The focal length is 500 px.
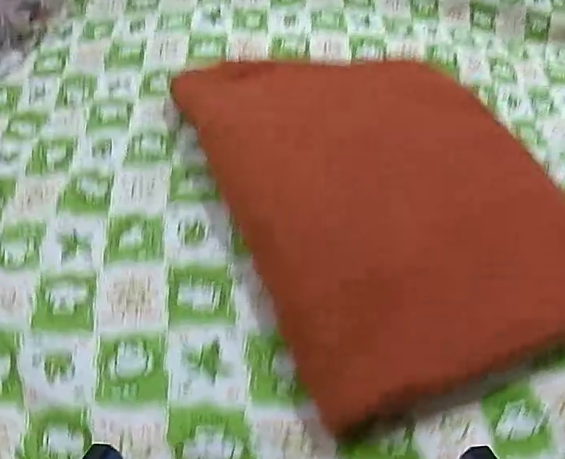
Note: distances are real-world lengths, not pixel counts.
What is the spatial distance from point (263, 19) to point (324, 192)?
291mm

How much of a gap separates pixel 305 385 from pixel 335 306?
0.041 m

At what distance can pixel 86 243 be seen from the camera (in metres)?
0.304

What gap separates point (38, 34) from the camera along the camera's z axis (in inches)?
18.50

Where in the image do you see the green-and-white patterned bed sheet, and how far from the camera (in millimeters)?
(59, 341), 247 millimeters

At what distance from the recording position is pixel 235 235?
1.030ft

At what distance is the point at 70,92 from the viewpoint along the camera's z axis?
0.424m

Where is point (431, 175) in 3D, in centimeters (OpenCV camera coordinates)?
(9.7, -3.7, 31.5)

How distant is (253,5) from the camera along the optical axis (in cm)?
50.9

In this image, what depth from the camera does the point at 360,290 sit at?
0.807ft

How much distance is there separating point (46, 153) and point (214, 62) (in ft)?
0.591

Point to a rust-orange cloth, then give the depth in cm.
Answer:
(396, 228), 27.8 cm

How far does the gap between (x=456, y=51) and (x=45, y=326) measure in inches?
19.04

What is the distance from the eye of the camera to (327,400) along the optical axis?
213 mm

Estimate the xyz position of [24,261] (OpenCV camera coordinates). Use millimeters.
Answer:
(-165, 15, 289)

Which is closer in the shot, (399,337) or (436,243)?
(399,337)

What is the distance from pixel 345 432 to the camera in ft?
0.731

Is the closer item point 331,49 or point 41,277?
point 41,277

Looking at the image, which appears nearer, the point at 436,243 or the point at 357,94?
the point at 436,243
